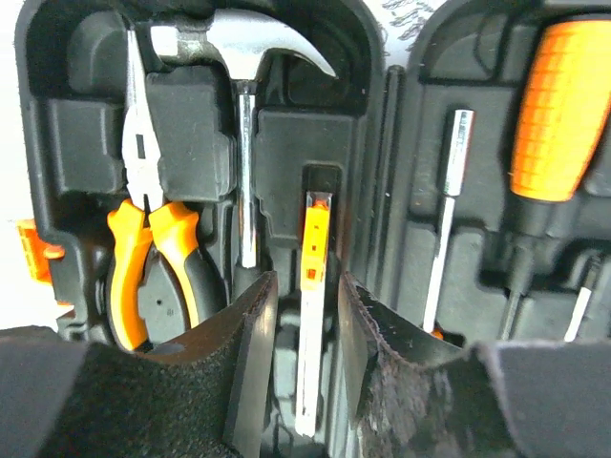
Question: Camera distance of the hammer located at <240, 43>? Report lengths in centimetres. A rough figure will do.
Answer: 14 centimetres

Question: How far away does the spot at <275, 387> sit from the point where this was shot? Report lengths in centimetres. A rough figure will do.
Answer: 19 centimetres

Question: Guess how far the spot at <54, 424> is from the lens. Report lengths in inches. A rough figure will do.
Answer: 1 inch

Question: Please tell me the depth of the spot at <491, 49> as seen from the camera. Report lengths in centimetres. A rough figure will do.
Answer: 14 centimetres

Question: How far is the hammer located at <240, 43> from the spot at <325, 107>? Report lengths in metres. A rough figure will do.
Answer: 0.04 metres

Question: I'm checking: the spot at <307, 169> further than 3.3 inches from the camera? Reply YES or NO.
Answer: YES

